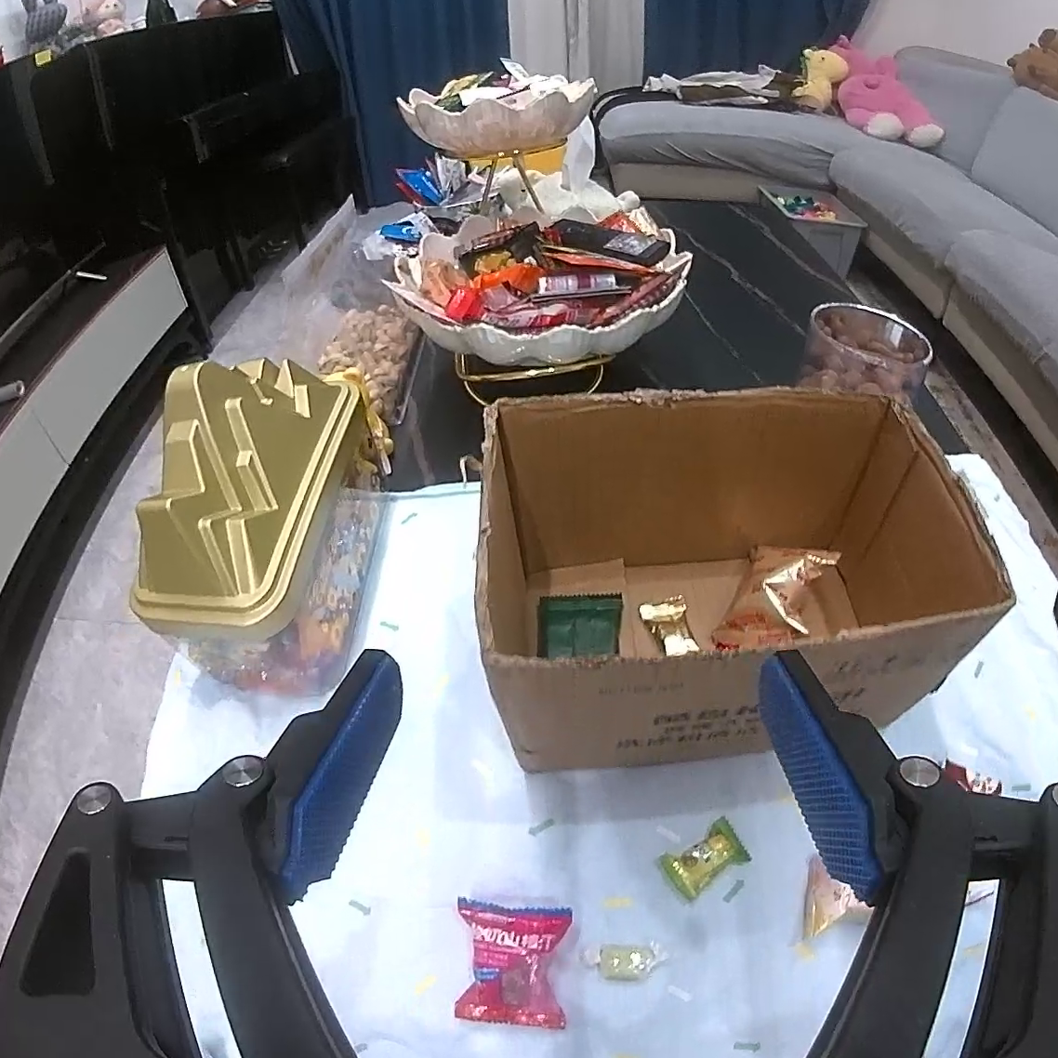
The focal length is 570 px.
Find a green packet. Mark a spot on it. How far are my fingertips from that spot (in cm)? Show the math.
Where the fingertips would meet: pixel (579, 657), depth ≈ 13.1 cm
Green packet: pixel (578, 624), depth ≈ 34.7 cm
Forward = object depth - fingertip depth = 34.7 - 13.1 = 21.6 cm
Right of the fingertips ≈ -0.1 cm
Down from the fingertips ≈ 3.7 cm
Straight-line distance = √(forward² + right² + down²) = √(21.6² + (-0.1)² + 3.7²) = 21.9 cm
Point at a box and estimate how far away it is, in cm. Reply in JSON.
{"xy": [734, 694], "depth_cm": 22.1}
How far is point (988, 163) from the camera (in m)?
1.305
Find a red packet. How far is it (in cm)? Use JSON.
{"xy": [513, 958], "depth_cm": 21.1}
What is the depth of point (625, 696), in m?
0.214
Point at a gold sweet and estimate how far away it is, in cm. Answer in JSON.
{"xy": [669, 624], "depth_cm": 35.5}
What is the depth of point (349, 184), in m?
2.048
